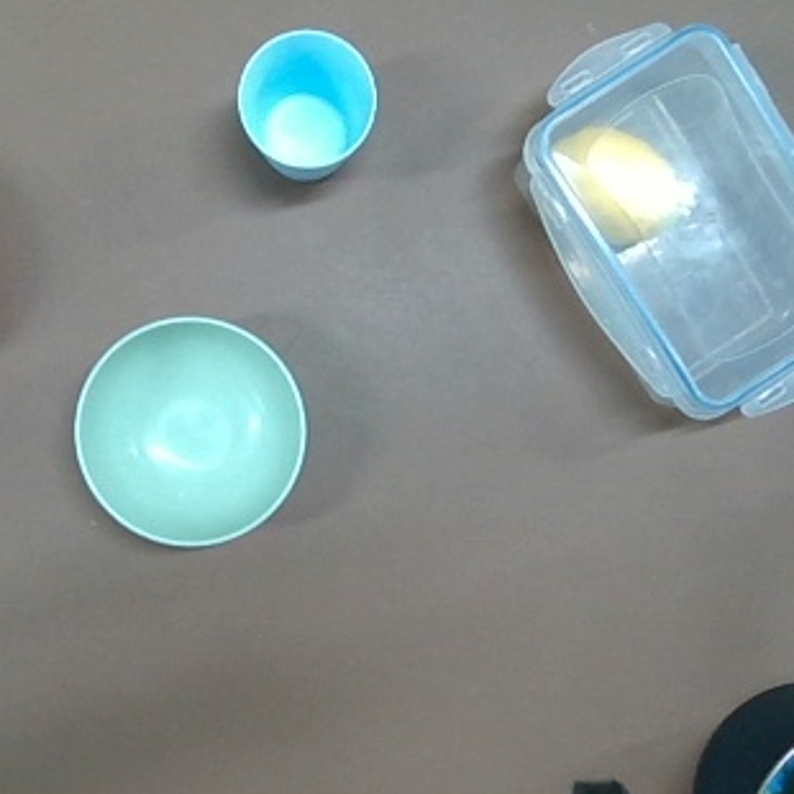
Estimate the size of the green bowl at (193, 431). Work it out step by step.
Real size ≈ 13.8 cm
Opposite edges: (75, 432), (306, 432)
Size in pixels = 306 - 75 = 231 px
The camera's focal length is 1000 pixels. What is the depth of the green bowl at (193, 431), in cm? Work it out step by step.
Distance = focal length · real size / size in pixels = 1000 · 13.8 / 231 = 59.7 cm
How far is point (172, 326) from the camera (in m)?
0.59
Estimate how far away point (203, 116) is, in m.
0.63
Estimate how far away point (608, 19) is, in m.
0.64
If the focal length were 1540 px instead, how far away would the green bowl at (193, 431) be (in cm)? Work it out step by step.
Distance = focal length · real size / size in pixels = 1540 · 13.8 / 231 = 92.0 cm
